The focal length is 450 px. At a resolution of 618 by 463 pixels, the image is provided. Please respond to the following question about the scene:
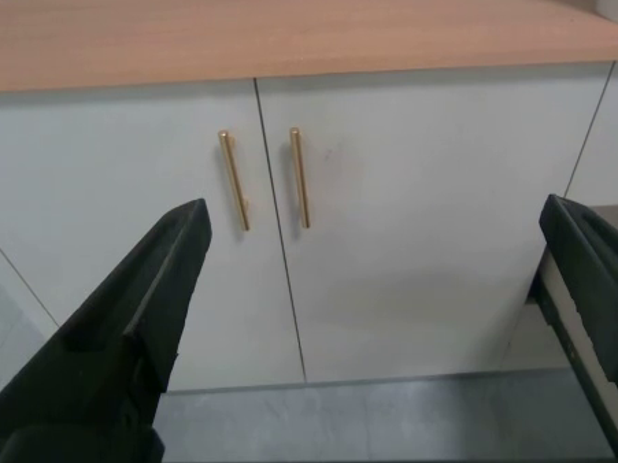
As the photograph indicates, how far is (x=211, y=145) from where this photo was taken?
1.784 feet

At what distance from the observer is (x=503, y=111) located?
0.513 m

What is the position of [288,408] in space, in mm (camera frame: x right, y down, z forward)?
(-45, 402, 1018)

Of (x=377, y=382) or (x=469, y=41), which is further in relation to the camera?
(x=377, y=382)

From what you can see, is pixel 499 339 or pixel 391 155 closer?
pixel 391 155

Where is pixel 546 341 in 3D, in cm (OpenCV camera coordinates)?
(46.9, 21.9, 84.8)

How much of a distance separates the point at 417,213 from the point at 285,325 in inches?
12.67

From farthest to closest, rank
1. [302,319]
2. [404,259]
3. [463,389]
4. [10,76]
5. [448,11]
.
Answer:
[463,389] → [302,319] → [404,259] → [448,11] → [10,76]

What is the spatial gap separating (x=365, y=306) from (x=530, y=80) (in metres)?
0.436

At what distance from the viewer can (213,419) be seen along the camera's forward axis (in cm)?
101.5

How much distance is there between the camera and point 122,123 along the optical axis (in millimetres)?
523

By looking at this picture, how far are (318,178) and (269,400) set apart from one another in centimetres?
65.4

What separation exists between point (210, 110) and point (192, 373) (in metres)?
0.574

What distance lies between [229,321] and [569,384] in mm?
788

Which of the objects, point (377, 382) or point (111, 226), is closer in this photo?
point (111, 226)

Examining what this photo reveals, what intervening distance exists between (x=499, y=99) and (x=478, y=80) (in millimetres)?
39

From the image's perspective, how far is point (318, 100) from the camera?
1.652 feet

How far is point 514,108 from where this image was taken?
20.10 inches

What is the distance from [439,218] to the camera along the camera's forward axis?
630mm

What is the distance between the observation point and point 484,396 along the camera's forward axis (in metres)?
0.987

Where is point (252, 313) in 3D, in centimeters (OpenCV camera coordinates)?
(-9.3, 13.8, 76.6)

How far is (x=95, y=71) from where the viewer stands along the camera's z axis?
47.5 centimetres

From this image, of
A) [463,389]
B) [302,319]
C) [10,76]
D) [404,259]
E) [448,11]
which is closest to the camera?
[10,76]
